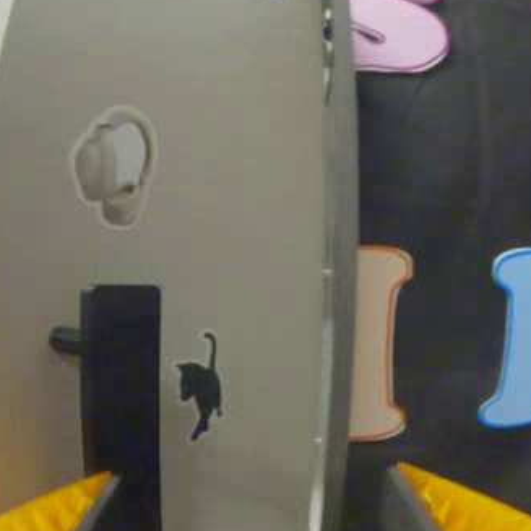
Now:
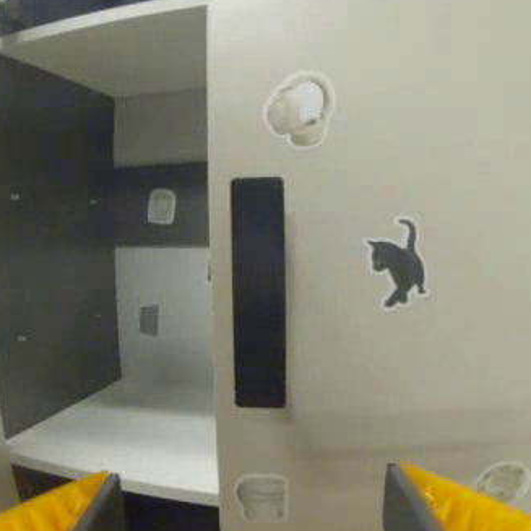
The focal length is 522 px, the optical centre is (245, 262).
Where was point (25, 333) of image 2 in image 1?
out of view
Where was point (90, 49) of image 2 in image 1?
out of view
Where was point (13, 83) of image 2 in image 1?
out of view
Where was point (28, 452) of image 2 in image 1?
out of view
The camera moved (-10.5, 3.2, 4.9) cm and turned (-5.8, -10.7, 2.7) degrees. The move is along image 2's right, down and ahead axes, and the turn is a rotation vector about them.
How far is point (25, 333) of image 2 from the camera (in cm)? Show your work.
Match in image 1: out of view, so can't triangulate
Depth ≈ 50.6 cm
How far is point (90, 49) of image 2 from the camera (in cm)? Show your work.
Match in image 1: out of view, so can't triangulate
Depth ≈ 46.2 cm
